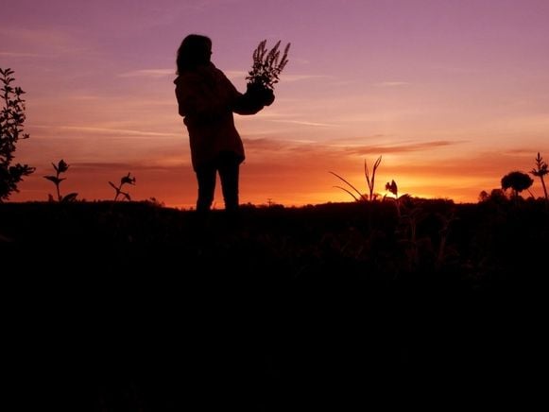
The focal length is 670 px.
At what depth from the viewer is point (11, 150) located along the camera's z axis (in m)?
10.7

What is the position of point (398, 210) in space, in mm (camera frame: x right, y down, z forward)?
(650, 22, 3502)

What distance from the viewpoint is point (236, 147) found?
27.8ft

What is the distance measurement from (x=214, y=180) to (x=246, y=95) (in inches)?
55.2

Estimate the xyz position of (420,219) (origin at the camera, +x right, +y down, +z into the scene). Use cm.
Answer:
(79, 7, 357)

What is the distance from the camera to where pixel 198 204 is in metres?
8.70

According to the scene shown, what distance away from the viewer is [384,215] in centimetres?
984

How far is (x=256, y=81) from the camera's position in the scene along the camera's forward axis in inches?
300

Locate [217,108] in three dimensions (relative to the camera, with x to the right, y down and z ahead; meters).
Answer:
(-0.70, -1.22, 8.32)

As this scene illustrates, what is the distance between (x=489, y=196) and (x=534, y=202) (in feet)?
1.60

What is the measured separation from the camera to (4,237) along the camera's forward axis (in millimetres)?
2737

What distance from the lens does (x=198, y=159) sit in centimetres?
853

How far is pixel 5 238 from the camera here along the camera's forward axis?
2727 millimetres

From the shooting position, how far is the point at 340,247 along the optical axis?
318cm

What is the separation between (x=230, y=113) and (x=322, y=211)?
10.4 feet
